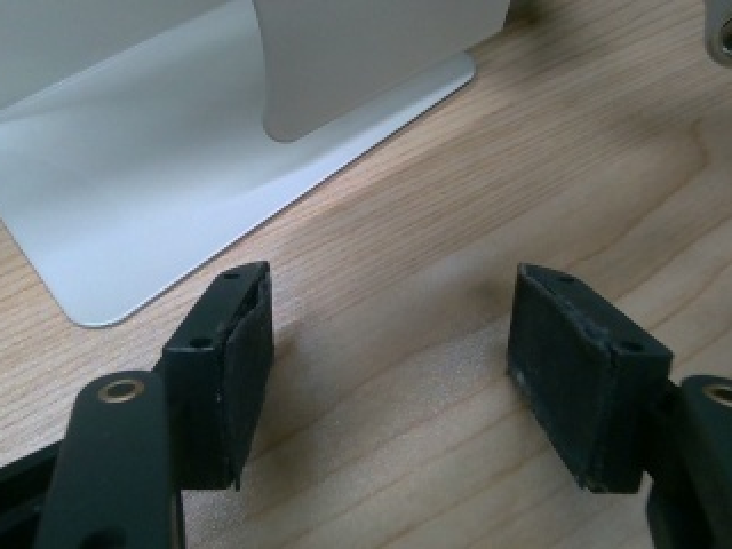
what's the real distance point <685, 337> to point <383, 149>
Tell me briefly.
As the crow flies, point <685, 337> to point <383, 149> is 87 mm.
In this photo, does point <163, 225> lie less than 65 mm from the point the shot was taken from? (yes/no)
No.
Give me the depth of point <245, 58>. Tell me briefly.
Relative to the camera, point <245, 58> sits at a depth of 159 mm.
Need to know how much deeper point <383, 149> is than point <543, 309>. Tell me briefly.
Compared with point <543, 309>, point <383, 149> is farther from the lens by 56 mm.
